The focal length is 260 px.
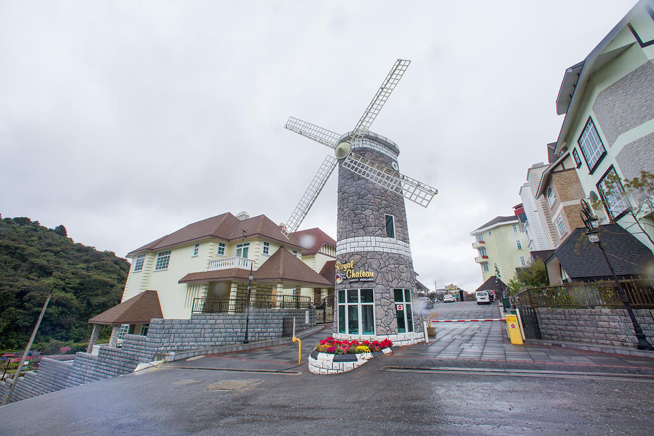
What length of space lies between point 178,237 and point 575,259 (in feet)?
100

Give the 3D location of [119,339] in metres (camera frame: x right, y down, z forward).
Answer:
(-17.88, 10.43, 22.06)

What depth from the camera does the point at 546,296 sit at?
12.7m

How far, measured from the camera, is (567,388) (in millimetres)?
5840

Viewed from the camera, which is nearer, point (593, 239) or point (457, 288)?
point (593, 239)

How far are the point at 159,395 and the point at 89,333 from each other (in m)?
48.2

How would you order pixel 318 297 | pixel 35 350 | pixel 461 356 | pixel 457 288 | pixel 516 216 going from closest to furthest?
pixel 461 356
pixel 318 297
pixel 35 350
pixel 516 216
pixel 457 288

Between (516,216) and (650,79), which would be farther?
(516,216)

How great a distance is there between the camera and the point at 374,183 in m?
14.5

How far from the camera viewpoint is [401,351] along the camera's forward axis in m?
11.3

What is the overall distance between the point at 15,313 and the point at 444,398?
5703 centimetres

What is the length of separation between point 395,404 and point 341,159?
41.6 ft

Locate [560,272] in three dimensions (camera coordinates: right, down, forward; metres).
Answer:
(16.29, 3.78, 17.89)

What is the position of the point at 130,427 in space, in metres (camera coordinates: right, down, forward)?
(-4.36, 4.65, 5.70)

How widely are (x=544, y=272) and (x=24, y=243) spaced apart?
7635cm

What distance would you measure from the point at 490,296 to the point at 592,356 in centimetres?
3906

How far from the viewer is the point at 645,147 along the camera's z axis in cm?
1098

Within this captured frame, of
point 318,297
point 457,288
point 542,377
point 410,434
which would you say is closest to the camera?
point 410,434

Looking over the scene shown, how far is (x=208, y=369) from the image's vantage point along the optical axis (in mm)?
11484

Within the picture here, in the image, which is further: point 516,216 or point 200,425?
point 516,216

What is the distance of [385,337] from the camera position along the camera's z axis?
1210 cm

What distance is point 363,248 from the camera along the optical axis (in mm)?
13242

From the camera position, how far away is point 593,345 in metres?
9.88
